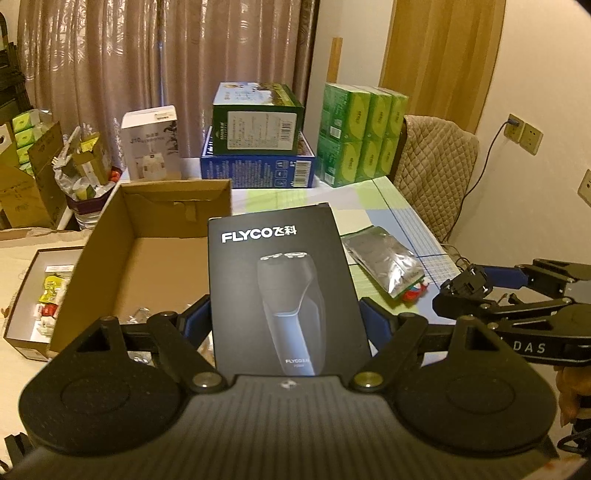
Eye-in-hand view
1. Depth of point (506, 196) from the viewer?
~788 millimeters.
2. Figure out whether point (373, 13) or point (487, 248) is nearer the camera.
Point (373, 13).
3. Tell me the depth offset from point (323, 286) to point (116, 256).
~277 millimeters.
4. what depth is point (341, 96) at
~583 millimeters.
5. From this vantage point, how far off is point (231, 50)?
~1268 millimeters.
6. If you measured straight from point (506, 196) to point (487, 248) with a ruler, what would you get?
~230 millimeters.
